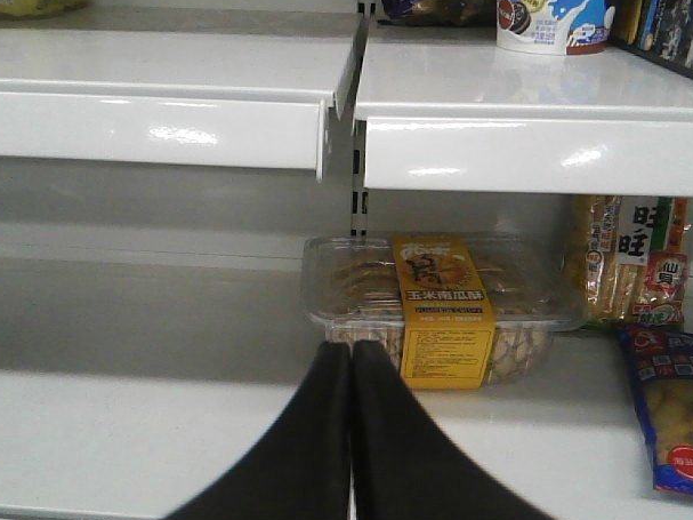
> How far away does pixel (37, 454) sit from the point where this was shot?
That's 44.6cm.
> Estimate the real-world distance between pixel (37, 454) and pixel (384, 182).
I get 38.3cm.
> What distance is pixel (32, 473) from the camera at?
I'd say 43.1cm.
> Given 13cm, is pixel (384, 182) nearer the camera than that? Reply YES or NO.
NO
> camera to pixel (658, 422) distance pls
Somewhere near 44.2cm.
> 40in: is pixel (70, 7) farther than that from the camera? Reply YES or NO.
NO
